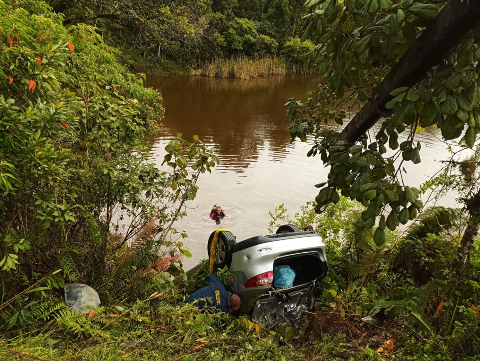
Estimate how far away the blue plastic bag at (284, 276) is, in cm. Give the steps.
Opposite edges: (284, 265), (284, 288)
Real size: about 25.7 cm
Size in pixels = 288 - 265 = 23 px
Focal length: about 290 px
Depth = focal length * real size / size in pixels = 290 * 25.7 / 23 = 324.0 cm
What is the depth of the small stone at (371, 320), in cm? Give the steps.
Opposite edges: (361, 317), (380, 325)
Real size: about 21.7 cm
Size in pixels = sqrt((380 - 361)^2 + (325 - 317)^2) = 21 px
Depth = focal length * real size / size in pixels = 290 * 21.7 / 21 = 299.7 cm
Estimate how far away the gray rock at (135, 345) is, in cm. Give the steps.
Opposite edges: (122, 345), (145, 343)
Real size: about 18.5 cm
Size in pixels = sqrt((145 - 122)^2 + (345 - 343)^2) = 23 px
Depth = focal length * real size / size in pixels = 290 * 18.5 / 23 = 233.3 cm
